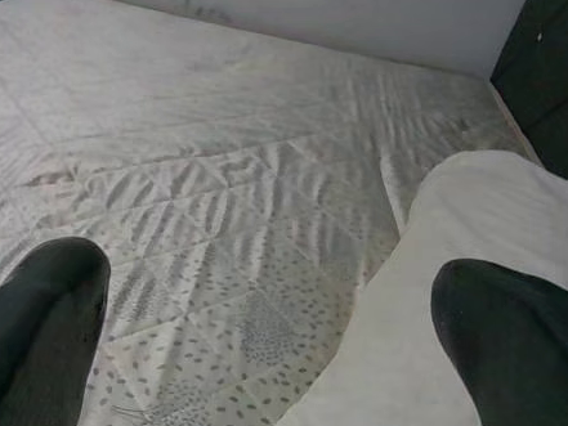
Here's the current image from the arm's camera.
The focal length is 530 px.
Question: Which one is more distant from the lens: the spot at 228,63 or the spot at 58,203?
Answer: The spot at 228,63

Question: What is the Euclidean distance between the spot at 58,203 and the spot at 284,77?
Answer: About 64.2 centimetres

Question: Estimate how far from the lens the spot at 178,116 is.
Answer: About 92.4 centimetres

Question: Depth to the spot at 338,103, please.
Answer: About 110.1 centimetres

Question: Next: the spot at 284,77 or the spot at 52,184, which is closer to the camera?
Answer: The spot at 52,184

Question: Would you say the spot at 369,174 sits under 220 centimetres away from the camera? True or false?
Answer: True

